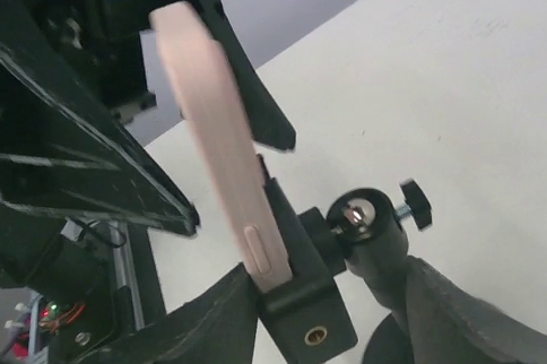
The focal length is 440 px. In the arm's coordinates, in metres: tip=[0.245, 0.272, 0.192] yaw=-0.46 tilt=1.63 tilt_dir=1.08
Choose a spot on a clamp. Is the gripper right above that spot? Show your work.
Clamp: at (309, 319)
Going straight down, the gripper lands at: (334, 269)
Error right in the picture ≈ -0.005 m
Error up in the picture ≈ -0.021 m
Picture right, in the arm's axes = (cos(yaw), sin(yaw)) = (cos(-0.46), sin(-0.46)) = (0.896, -0.444)
Picture up, in the arm's axes = (-sin(yaw), cos(yaw)) = (0.444, 0.896)
Move = error right × picture right + error up × picture up = -0.005 × (0.896, -0.444) + (-0.021) × (0.444, 0.896) = (-0.014, -0.017) m
Goal = tip + move = (0.245, 0.272) + (-0.014, -0.017) = (0.231, 0.255) m
Length of the move = √((-0.014)² + (-0.017)²) = 0.022 m
Lined up (within 0.02 m)? 0.022 ≥ 0.02, so no
